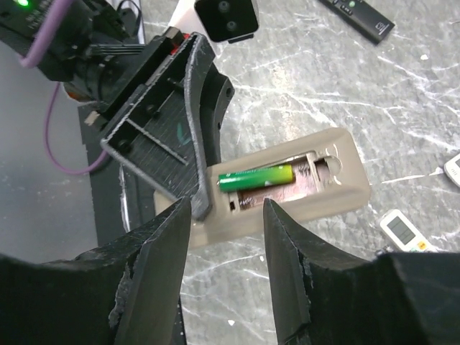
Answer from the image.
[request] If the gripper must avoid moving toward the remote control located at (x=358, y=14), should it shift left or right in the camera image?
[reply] left
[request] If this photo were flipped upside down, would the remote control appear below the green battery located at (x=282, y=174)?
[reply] yes
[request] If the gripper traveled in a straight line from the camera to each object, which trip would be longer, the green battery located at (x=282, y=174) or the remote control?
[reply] the remote control
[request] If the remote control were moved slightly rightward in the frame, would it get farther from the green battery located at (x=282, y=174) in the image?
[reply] yes
